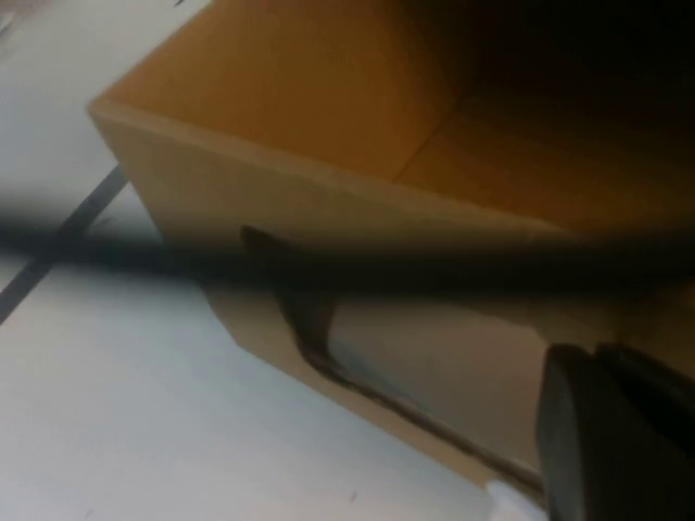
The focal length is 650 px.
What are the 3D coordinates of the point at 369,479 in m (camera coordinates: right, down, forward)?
(0.017, 0.119, 0.370)

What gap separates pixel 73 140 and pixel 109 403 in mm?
364

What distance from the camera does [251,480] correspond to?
1.262ft

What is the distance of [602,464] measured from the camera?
0.066 meters

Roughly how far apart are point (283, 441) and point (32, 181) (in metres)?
0.425

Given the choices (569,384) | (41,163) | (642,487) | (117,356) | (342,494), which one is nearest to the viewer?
(642,487)

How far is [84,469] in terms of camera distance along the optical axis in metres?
0.414

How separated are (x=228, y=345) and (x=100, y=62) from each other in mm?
520

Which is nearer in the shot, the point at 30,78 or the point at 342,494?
the point at 342,494

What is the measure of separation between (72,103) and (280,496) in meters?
0.567

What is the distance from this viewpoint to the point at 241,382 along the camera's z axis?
1.426ft

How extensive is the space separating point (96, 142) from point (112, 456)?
38.6cm

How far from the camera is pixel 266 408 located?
0.416 metres

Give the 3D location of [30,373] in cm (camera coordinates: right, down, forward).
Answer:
(-22.3, 7.7, 48.0)

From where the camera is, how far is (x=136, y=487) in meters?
0.397

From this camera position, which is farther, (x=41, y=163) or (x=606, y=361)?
(x=41, y=163)

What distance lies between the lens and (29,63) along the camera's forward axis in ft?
2.810

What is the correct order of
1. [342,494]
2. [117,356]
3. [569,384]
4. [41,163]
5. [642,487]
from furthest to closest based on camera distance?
[41,163]
[117,356]
[342,494]
[569,384]
[642,487]

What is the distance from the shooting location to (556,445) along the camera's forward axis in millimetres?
107

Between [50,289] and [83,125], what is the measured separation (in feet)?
0.823

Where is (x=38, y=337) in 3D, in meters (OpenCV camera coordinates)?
(-0.229, 0.053, 0.505)

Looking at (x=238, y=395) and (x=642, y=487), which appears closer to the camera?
(x=642, y=487)

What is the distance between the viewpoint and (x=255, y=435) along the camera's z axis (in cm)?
40.5
